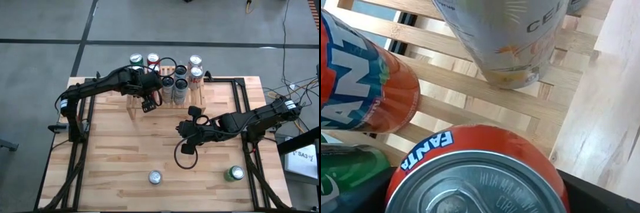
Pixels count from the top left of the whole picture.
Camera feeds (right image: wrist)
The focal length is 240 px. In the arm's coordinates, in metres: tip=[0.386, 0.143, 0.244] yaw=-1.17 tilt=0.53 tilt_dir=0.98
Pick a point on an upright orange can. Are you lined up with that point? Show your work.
Upright orange can: at (479, 194)
Where the gripper would land: (473, 178)
Gap right in the picture ≈ 0.010 m
Gap up in the picture ≈ -0.002 m
Picture right, in the arm's axes = (cos(yaw), sin(yaw)) = (cos(-1.17), sin(-1.17)) = (0.390, -0.921)
Picture up, in the arm's axes = (-sin(yaw), cos(yaw)) = (0.921, 0.390)
Move = gap right × picture right + gap up × picture up = 0.010 × (0.390, -0.921) + (-0.002) × (0.921, 0.390) = (0.002, -0.010) m
New position = tip + move = (0.386, 0.143) + (0.002, -0.010) = (0.388, 0.133) m
Length of the move = √(0.002² + (-0.010)²) = 0.010 m
Lined up (within 0.02 m)? 0.010 < 0.02, so yes
